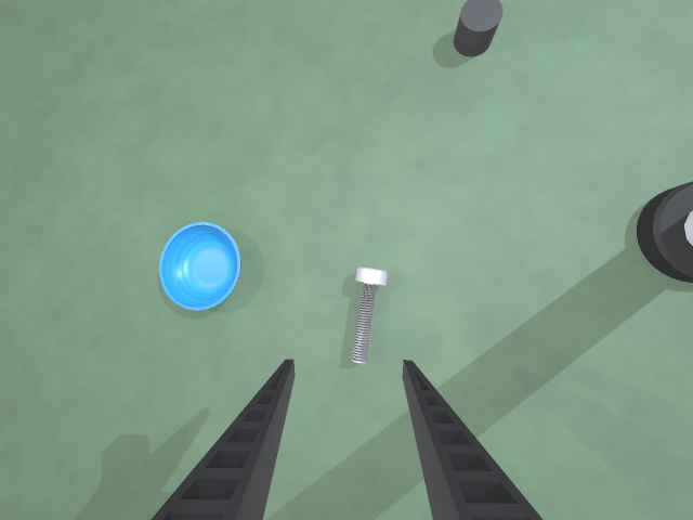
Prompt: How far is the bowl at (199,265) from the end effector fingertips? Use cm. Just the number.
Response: 26.1

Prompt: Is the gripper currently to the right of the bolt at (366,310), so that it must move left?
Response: No

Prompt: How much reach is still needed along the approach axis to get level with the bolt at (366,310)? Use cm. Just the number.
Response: 14.2

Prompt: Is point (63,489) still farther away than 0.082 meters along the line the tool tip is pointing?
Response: Yes

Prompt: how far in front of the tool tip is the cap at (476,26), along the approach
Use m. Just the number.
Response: 0.225

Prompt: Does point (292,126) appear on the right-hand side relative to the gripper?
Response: No

